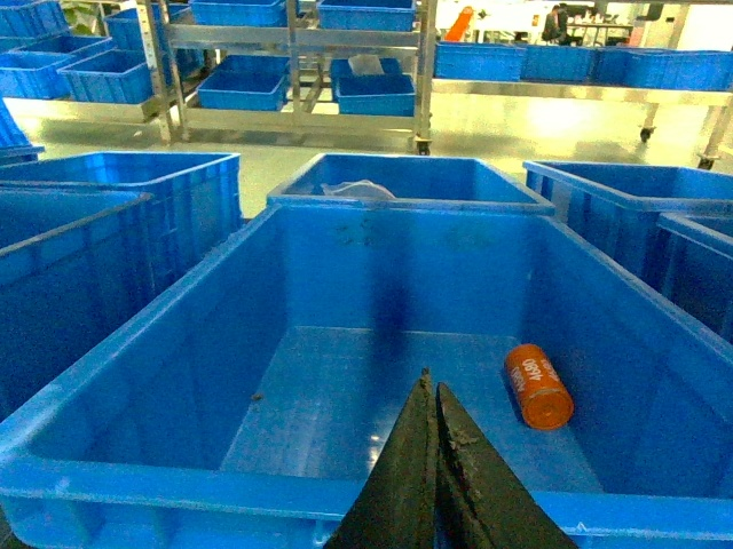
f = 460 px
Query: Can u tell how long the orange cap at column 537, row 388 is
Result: About 8.8 centimeters, I think.
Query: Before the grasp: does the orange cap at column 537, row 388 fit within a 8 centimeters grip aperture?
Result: Yes.
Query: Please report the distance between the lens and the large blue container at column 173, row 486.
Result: The depth is 14.7 centimeters.
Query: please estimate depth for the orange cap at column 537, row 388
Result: Roughly 40.4 centimeters.
